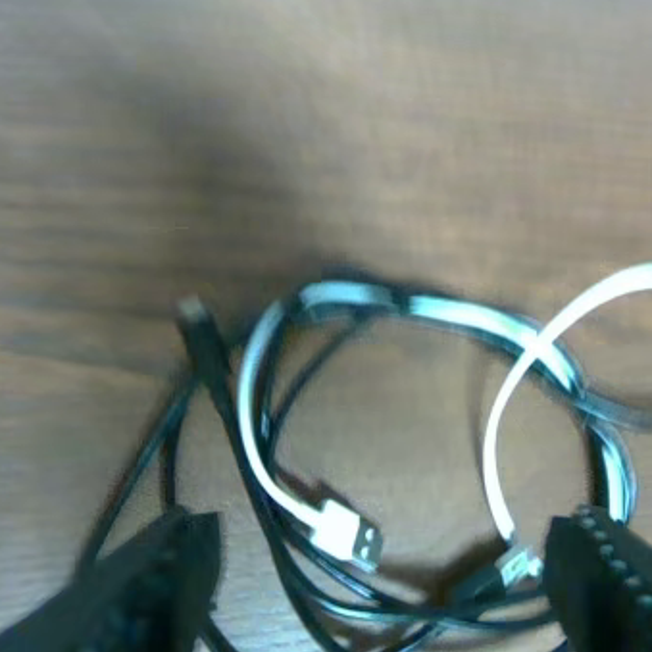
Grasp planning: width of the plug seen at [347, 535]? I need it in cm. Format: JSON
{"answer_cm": 1.5}

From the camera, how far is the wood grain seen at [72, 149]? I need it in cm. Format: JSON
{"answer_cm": 21.8}

